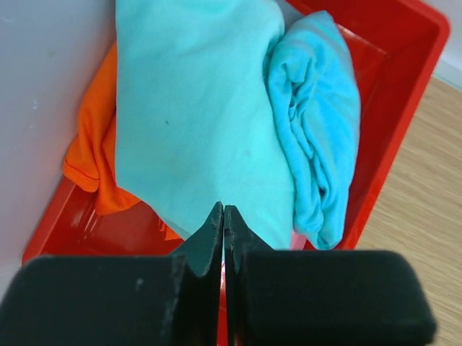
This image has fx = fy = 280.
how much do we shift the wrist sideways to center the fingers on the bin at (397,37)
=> right 21.1 centimetres
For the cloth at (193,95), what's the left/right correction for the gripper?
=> left 2.2 centimetres
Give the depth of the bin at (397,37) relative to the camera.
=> 34.8 centimetres
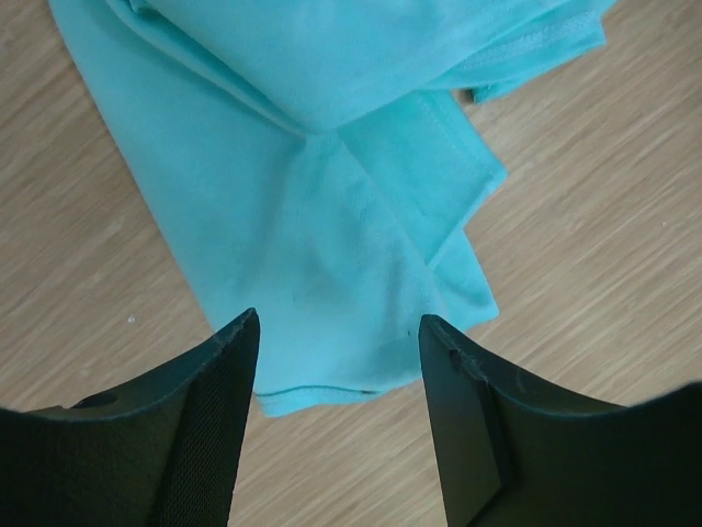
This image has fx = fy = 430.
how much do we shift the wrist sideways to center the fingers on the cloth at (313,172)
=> left 1.2 centimetres
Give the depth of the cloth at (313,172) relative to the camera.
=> 17.8 centimetres
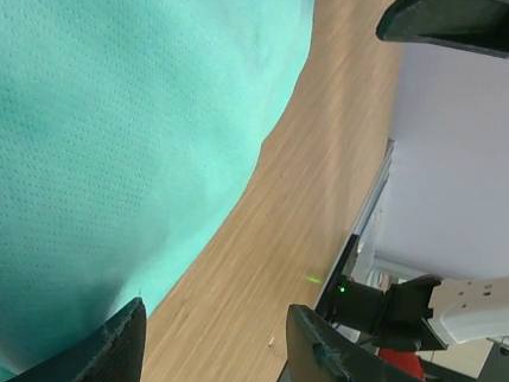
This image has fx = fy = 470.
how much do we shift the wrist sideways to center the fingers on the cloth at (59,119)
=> left 3.3 centimetres
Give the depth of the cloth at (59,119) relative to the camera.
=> 9.9 centimetres
